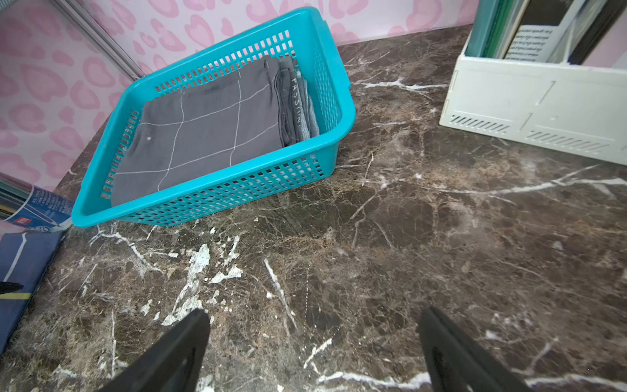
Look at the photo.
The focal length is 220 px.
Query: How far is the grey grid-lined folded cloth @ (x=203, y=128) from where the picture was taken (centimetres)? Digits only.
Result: 32.0
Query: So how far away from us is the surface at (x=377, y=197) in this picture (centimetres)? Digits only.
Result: 28.3
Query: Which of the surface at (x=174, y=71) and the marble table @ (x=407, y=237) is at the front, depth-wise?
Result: marble table @ (x=407, y=237)
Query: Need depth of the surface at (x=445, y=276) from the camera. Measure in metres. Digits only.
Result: 0.225
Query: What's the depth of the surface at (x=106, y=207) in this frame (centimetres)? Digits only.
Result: 29.0
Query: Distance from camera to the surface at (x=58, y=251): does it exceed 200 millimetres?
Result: yes
